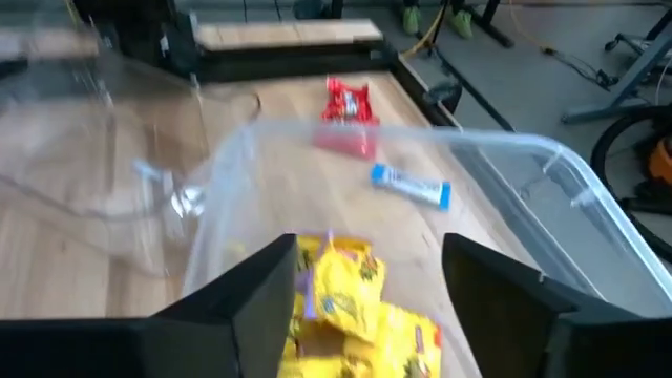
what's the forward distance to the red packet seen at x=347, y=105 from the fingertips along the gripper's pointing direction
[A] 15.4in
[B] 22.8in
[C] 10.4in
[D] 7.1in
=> [A] 15.4in
